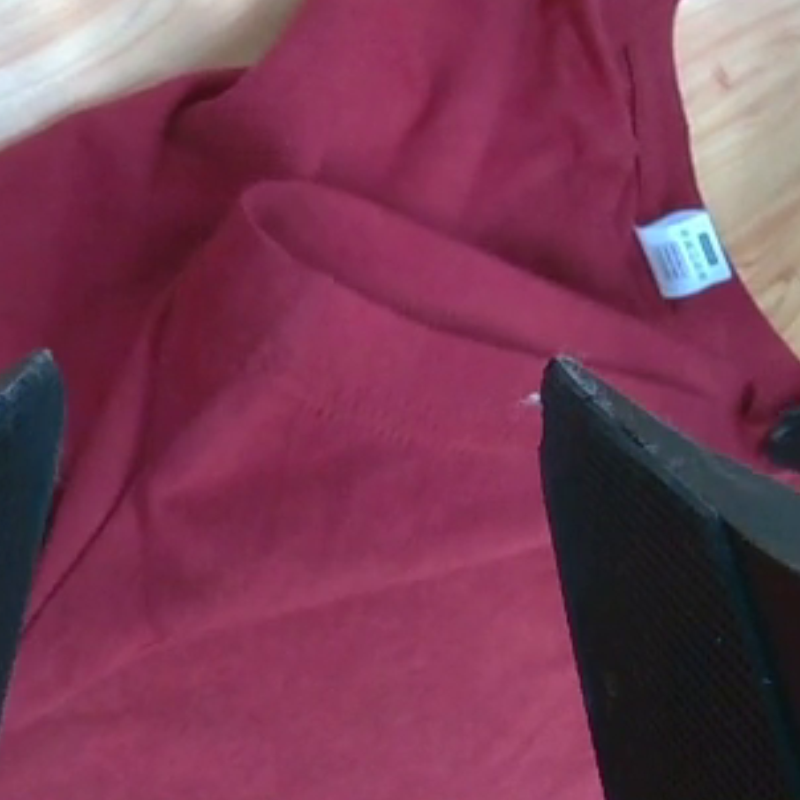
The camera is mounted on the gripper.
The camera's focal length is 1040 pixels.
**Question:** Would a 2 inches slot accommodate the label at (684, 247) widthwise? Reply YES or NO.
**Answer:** YES

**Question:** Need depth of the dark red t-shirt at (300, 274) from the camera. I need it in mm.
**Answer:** Somewhere near 214 millimetres.

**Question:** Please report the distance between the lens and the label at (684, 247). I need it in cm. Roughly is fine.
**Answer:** Maybe 30 centimetres.

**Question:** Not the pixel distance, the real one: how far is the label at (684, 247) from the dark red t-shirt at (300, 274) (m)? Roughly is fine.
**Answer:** Approximately 0.14 metres.

